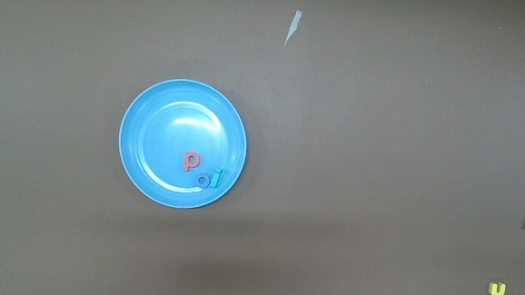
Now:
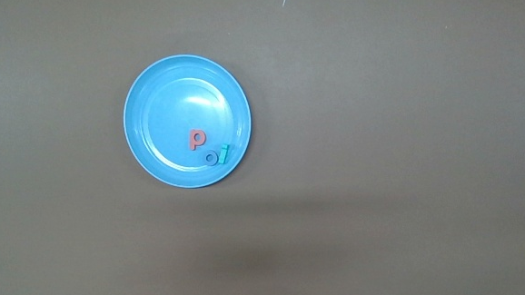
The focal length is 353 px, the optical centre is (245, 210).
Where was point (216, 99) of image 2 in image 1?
[213, 124]
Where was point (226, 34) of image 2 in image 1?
[228, 64]
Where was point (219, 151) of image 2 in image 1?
[212, 174]
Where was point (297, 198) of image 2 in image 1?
[283, 225]
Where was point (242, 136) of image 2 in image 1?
[235, 162]
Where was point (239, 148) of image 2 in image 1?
[232, 173]
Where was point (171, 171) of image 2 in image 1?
[162, 190]
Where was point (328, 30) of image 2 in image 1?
[323, 72]
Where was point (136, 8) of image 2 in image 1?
[142, 30]
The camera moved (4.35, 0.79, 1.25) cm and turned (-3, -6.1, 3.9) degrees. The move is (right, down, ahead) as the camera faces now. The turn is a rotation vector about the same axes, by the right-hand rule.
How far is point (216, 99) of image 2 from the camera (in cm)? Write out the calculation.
Match in image 1: (213, 124)
Lens distortion: small
Without the rotation = (213, 124) rotated by (3, 6.1, -3.9) degrees = (244, 106)
Parallax in x = 244 - 216 = 28 px
Pixels from centre = 244 - 245 = -1 px
Depth = (focal length * move right - pixels from centre * move ahead) / parallax = (353 * 4.35 - (-1) * 1.25) / 28 = (1535.55 - (-1.25)) / 28 = 1536.8 / 28 = 54.9 cm
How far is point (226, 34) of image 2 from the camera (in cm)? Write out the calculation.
Match in image 1: (228, 64)
Lens distortion: small
Without the rotation = (228, 64) rotated by (3, 6.1, -3.9) degrees = (255, 42)
Parallax in x = 255 - 226 = 29 px
Pixels from centre = 255 - 245 = 10 px
Depth = (focal length * move right - pixels from centre * move ahead) / parallax = (353 * 4.35 - 10 * 1.25) / 29 = (1535.55 - 12.5) / 29 = 1523.05 / 29 = 52.5 cm
